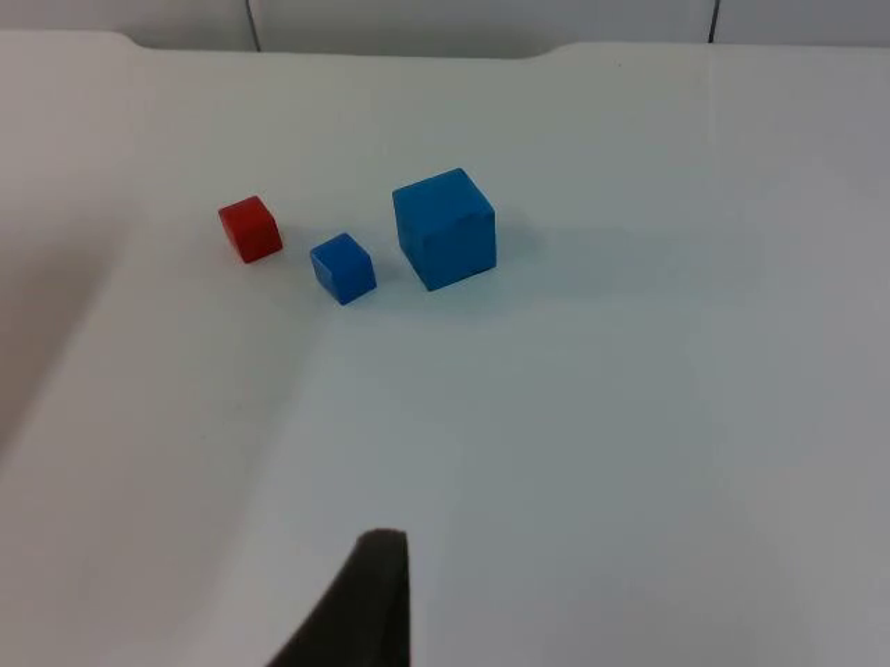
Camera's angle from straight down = 42 degrees
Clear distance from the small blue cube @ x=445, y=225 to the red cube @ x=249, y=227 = 0.083 m
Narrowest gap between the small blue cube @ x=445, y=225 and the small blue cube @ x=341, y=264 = 0.023 m
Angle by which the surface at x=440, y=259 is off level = 90 degrees
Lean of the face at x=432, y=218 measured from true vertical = 89 degrees
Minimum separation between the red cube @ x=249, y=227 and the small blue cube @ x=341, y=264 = 0.046 m
